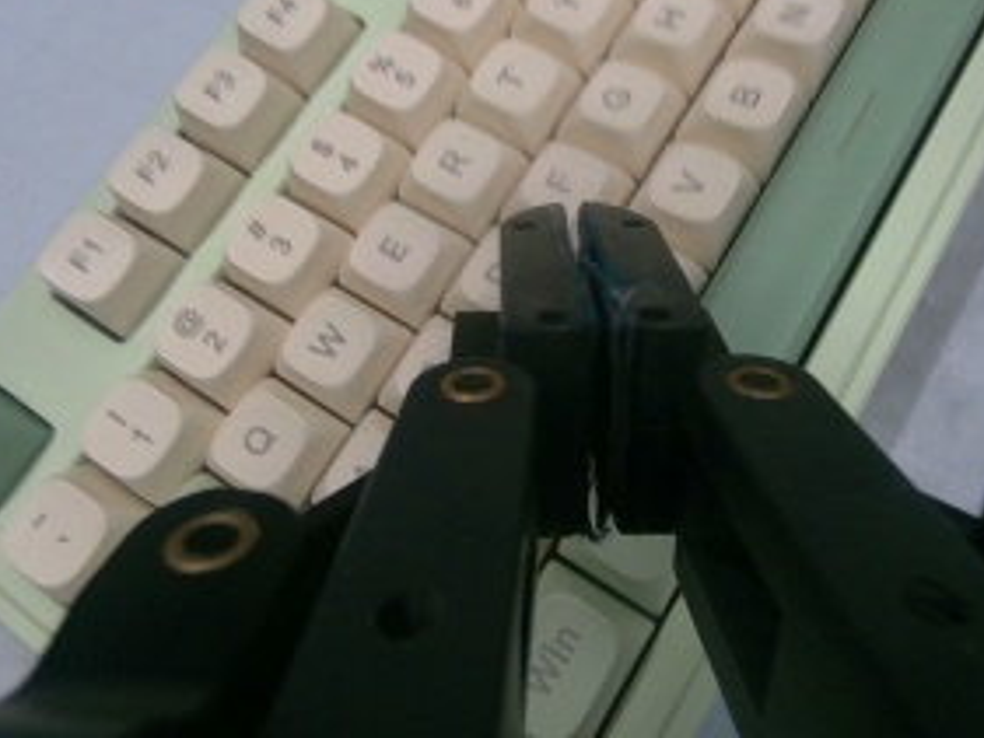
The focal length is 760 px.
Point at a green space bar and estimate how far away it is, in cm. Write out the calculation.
Position in the image: (786, 264)
Opposite edges: (825, 91), (917, 142)
Span in pixels = sqrt((917 - 825)**2 + (142 - 91)**2) = 105 px
Physical span ~ 1.7 cm
Distance from the camera = focal length * physical span / span in pixels = 760 * 1.7 / 105 = 12.3 cm
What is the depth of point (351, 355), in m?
0.123
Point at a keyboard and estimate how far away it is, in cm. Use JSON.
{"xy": [740, 64], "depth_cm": 13.0}
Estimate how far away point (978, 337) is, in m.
0.135
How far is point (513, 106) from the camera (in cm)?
13.4
